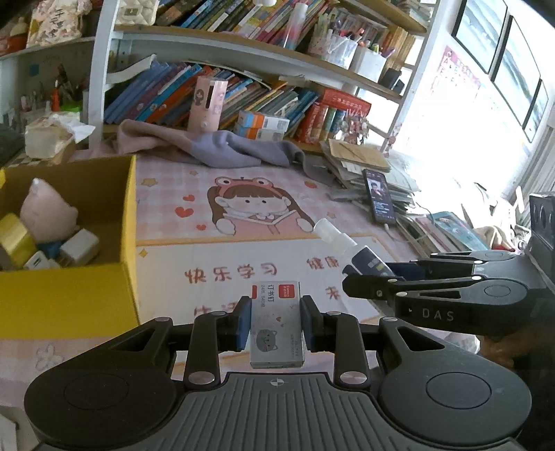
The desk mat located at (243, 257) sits 15.8 in from the camera.
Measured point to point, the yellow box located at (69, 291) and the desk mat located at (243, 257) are 10.5 in apart.
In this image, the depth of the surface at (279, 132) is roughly 29.2 in.
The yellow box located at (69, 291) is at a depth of 6.6 in.
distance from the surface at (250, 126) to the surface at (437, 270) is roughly 25.3 in
